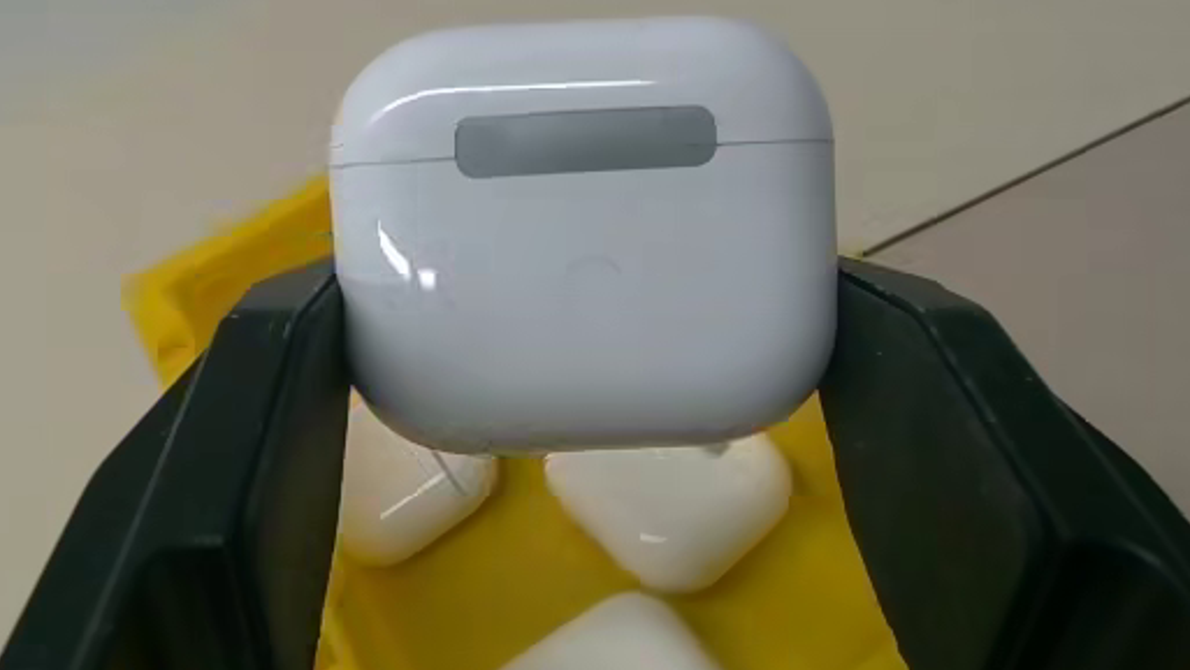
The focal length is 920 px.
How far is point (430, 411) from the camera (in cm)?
8.8
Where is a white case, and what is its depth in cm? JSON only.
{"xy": [588, 230], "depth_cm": 8.8}
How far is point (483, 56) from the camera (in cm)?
9.0
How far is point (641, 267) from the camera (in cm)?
8.7
